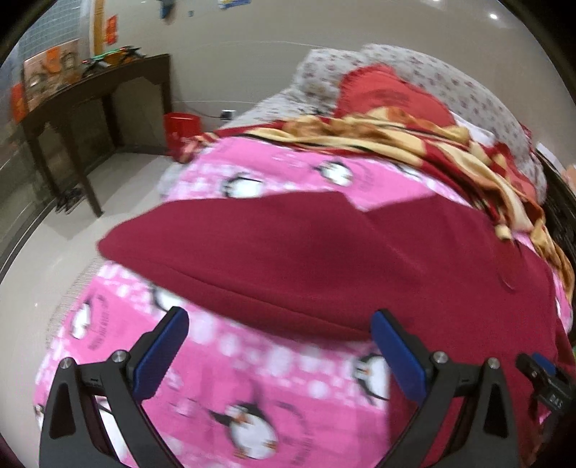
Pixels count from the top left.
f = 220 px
The distance from the pink penguin-print bedspread at (251, 396) to point (455, 154) is 467 mm.
Behind the pink penguin-print bedspread at (251, 396), at a greater camera distance, sits the red bin at (181, 126), by 1045 mm.
The camera is separated from point (439, 262) by 182 mm.
The Euclidean distance from the red bin at (181, 126) to point (284, 380) measures 1491 mm.
In this image, the depth of point (455, 154) is roughly 281 mm.
